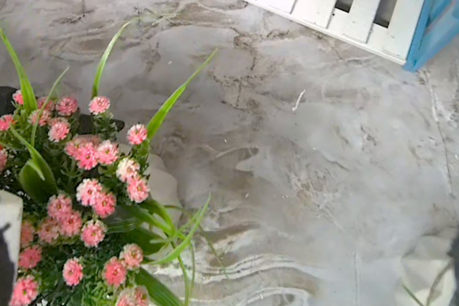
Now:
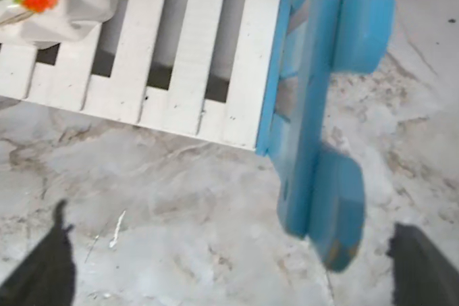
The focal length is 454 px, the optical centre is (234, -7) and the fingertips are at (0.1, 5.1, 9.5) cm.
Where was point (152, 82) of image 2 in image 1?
[338, 6]
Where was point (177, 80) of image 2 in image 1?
[355, 8]
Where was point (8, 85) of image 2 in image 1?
out of view
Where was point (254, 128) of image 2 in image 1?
[407, 46]
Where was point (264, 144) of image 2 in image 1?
[413, 58]
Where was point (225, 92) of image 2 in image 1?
[388, 22]
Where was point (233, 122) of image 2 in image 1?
[392, 39]
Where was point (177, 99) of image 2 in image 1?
[355, 18]
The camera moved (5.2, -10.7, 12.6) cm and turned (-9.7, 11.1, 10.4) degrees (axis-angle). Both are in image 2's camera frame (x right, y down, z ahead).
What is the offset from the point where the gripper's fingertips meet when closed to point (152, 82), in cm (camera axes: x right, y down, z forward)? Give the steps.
Same point in image 1: (338, 6)
Lens distortion: small
Corrected for the turn = (338, 6) rotated by (9.7, -11.1, -10.4) degrees = (243, -81)
Disparity in y = -81 - 82 = -163 px
Pixels from centre = -81 - (-7) = -74 px
Depth = (focal length * move down - pixels from centre * move ahead) / disparity = (454 * (-10.7) - (-74) * 12.6) / (-163) = (-4857.8 - (-932.4)) / (-163) = -3925.4 / (-163) = 24.1 cm
Right of the camera ~ -4.4 cm
Down from the camera ~ 4.4 cm
Offset = (right, down, depth) - fingertips = (-4.4, 4.4, 24.1) - (0.1, 5.1, 9.5) = (-4.5, -0.7, 14.6) cm
Between the fingers? no
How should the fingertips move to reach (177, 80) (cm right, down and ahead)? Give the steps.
Same point in image 1: (355, 8)
Lens distortion: small
Corrected for the turn = (355, 8) rotated by (9.7, -11.1, -10.4) degrees = (259, -82)
Disparity in y = -82 - 80 = -162 px
Pixels from centre = -82 - (-7) = -75 px
Depth = (focal length * move down - pixels from centre * move ahead) / disparity = (454 * (-10.7) - (-75) * 12.6) / (-162) = (-4857.8 - (-945)) / (-162) = -3912.8 / (-162) = 24.2 cm
Right of the camera ~ -3.0 cm
Down from the camera ~ 4.3 cm
Offset = (right, down, depth) - fingertips = (-3.0, 4.3, 24.2) - (0.1, 5.1, 9.5) = (-3.1, -0.8, 14.7) cm
Between the fingers? no
